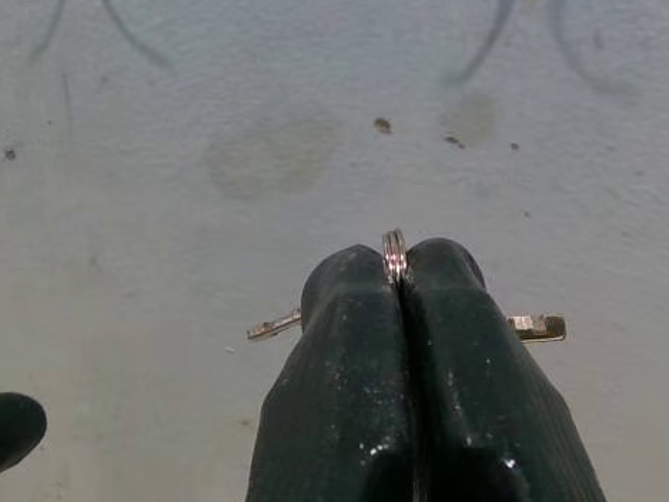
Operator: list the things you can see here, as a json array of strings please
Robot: ["gripper fingers", "metal ring", "key-like metal pieces", "pale stained surface", "small dark specks"]
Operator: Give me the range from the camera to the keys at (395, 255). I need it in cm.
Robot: 9.9 cm
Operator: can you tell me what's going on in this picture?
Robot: a dark gripper is over a pale, stained surface, with a metal ring between its fingertips and key-like metal pieces poking out on either side.
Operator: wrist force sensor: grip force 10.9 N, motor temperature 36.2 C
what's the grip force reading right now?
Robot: the grip force is 10.9 N.
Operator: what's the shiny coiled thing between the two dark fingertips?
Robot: a metal split ring
